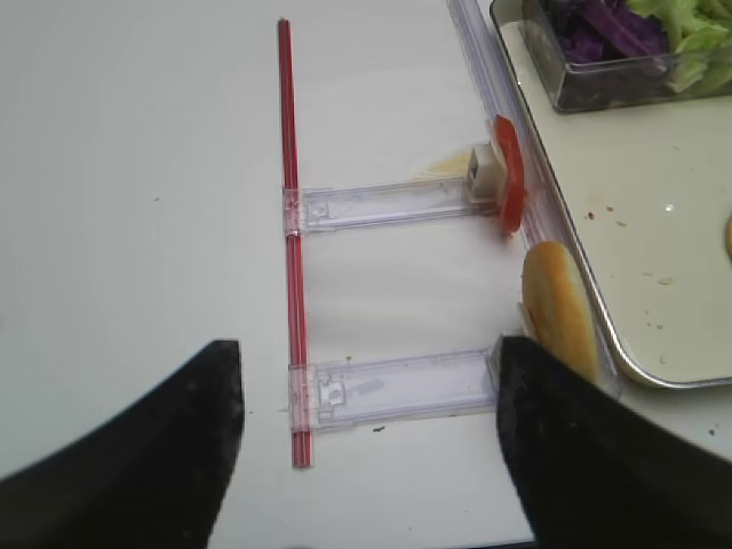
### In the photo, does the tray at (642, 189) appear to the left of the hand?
no

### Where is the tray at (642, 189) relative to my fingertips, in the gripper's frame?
right: 0.200 m; down: 0.039 m; forward: 0.289 m

